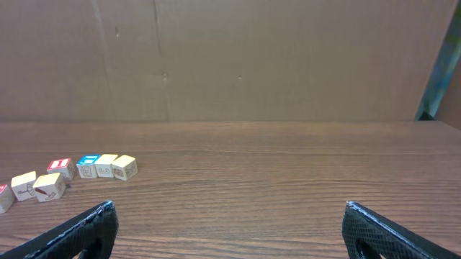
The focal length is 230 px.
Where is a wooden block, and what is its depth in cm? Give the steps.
Location: (48, 185)
Opposite edges: (47, 175), (52, 199)
Size in pixels = √((52 − 47)² + (199 − 175)²) = 25 px
True size ≈ 3.9 cm
Distance = focal length × true size ÷ size in pixels = 230 × 3.9 ÷ 25 = 35.9 cm
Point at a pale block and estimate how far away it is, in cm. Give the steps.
Location: (23, 182)
Opposite edges: (22, 175), (29, 197)
Size in pixels = √((29 − 22)² + (197 − 175)²) = 23 px
True size ≈ 3.8 cm
Distance = focal length × true size ÷ size in pixels = 230 × 3.8 ÷ 23 = 38.0 cm
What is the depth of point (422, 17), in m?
0.504
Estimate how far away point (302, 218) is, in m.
0.325
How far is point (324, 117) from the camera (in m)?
0.621
